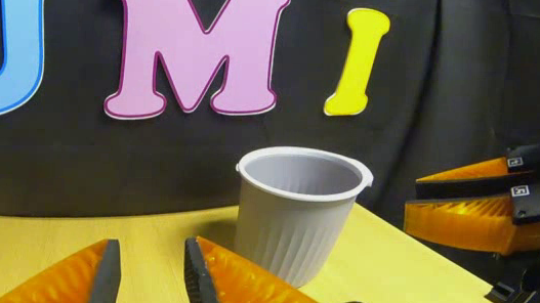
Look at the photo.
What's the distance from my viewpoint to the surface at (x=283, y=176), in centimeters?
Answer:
66.5 centimeters
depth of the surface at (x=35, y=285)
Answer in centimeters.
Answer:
9.7 centimeters
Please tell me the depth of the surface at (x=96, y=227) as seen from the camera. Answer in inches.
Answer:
25.1 inches
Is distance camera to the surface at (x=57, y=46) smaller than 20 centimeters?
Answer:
no
